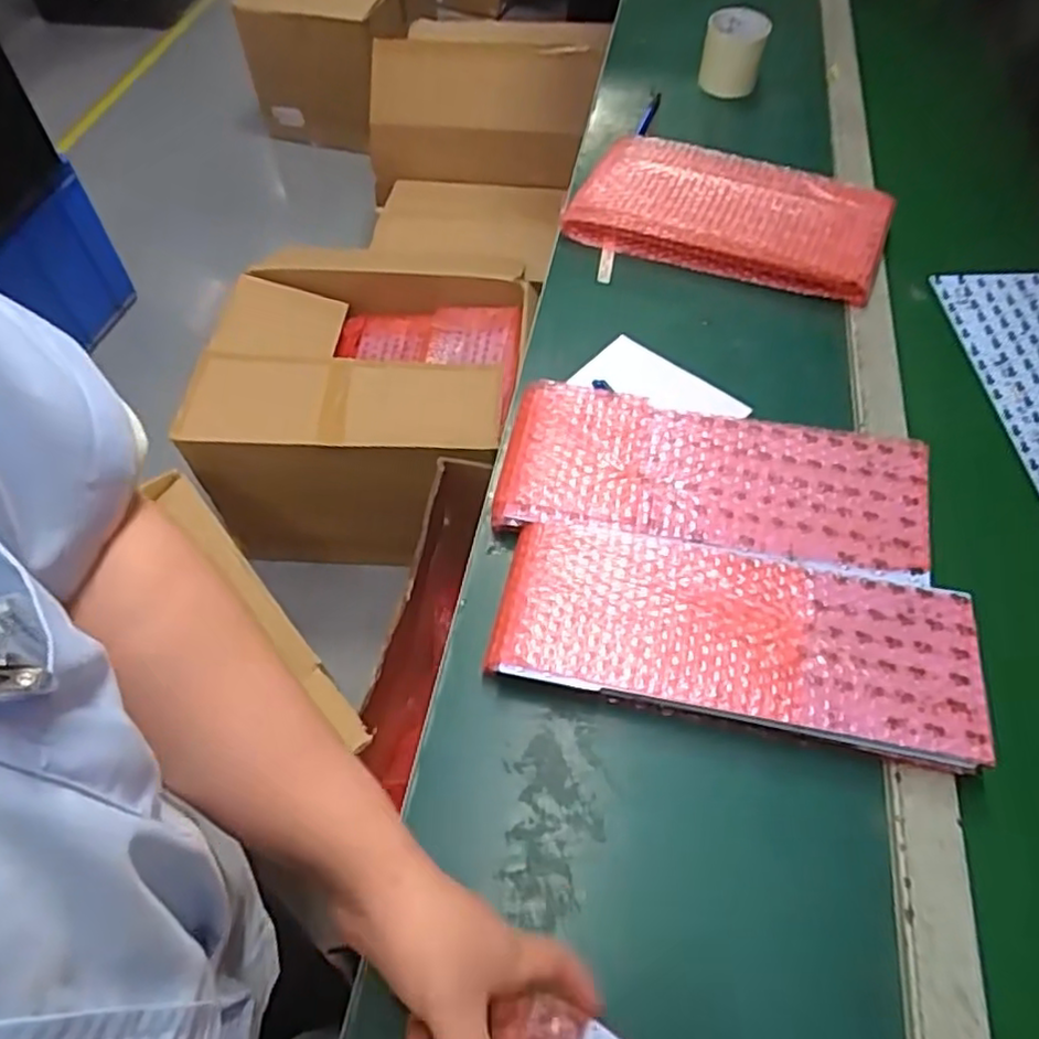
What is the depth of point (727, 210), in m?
0.78
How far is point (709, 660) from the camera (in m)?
0.49
